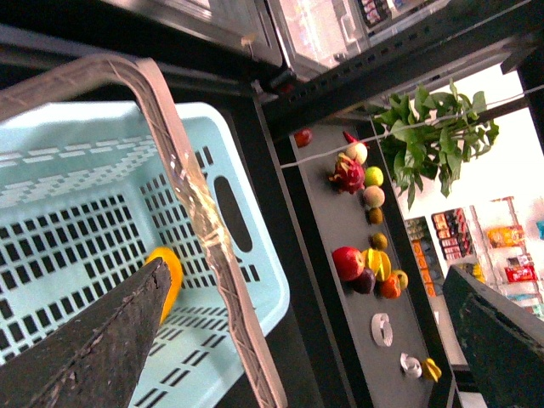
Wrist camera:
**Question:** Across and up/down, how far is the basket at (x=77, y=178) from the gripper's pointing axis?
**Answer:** 244 millimeters to the left, then 106 millimeters down.

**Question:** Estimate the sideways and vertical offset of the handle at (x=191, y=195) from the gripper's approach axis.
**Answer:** 59 millimeters to the left, then 30 millimeters down.

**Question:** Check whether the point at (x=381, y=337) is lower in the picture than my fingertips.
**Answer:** Yes.

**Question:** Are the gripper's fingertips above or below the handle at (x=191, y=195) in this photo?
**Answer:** Below.

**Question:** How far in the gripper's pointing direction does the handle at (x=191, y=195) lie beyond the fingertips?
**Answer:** About 104 millimeters.

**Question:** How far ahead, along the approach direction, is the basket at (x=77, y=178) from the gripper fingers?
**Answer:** About 291 millimeters.

